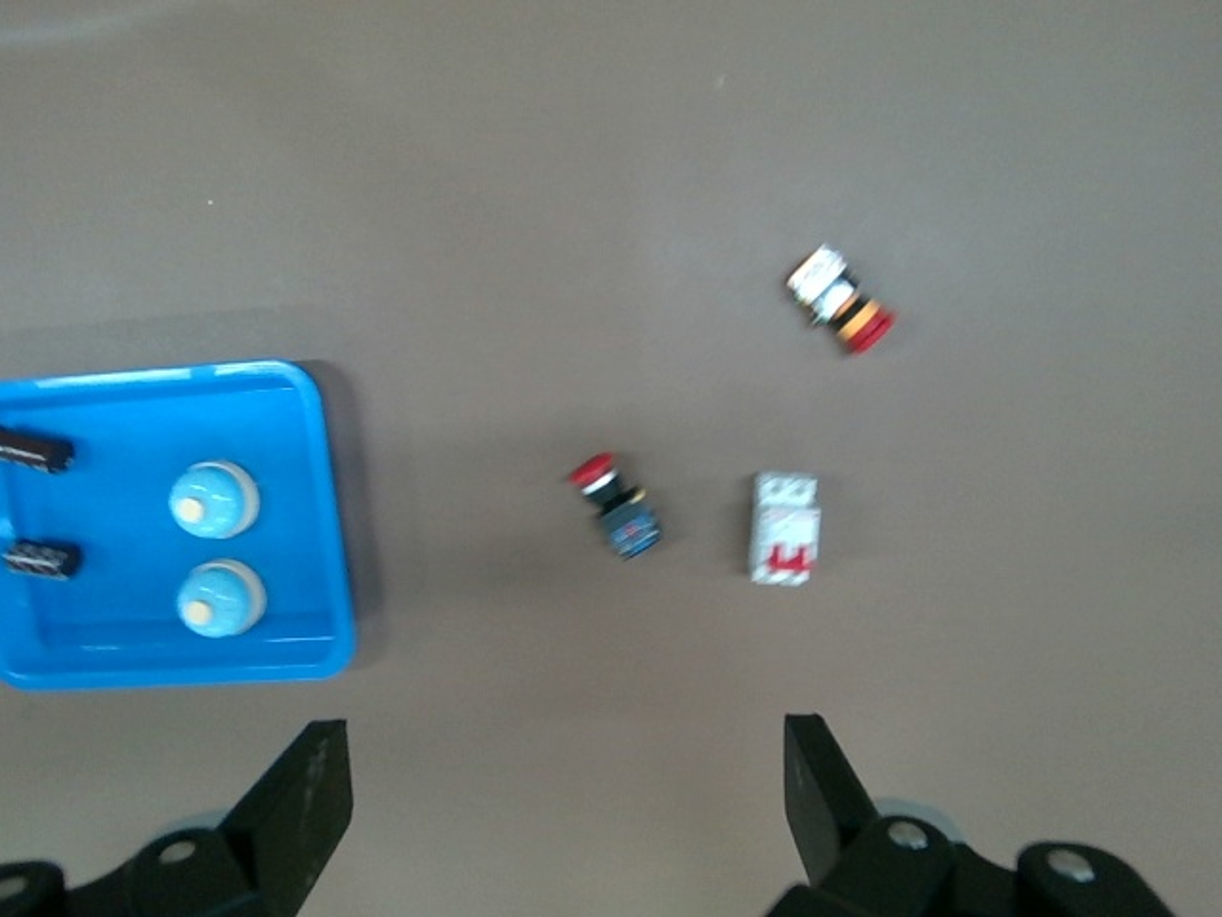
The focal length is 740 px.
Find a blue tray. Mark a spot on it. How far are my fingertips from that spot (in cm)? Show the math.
Where the fingertips would meet: pixel (566, 730), depth ≈ 16.4 cm
Blue tray: pixel (104, 629), depth ≈ 65.0 cm
Forward = object depth - fingertip depth = 65.0 - 16.4 = 48.6 cm
Right of the fingertips ≈ -44.3 cm
Down from the fingertips ≈ 9.0 cm
Straight-line distance = √(forward² + right² + down²) = √(48.6² + (-44.3)² + 9.0²) = 66.4 cm
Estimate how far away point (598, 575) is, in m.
0.602
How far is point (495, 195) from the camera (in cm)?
55.9
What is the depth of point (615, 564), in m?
0.599
